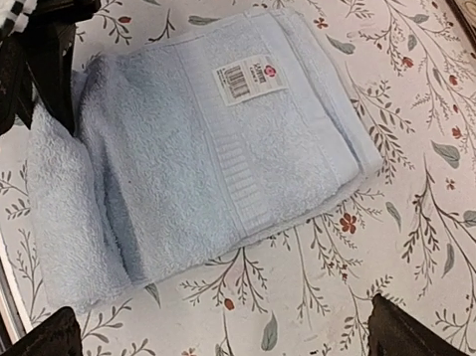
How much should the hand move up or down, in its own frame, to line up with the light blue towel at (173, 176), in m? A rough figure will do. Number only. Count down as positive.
0.02
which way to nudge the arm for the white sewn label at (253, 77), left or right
right
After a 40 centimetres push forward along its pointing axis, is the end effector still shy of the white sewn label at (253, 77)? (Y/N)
N
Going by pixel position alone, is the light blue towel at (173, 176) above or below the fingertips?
above
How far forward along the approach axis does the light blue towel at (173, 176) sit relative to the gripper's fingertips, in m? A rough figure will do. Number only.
0.13
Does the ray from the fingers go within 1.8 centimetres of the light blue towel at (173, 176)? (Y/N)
N
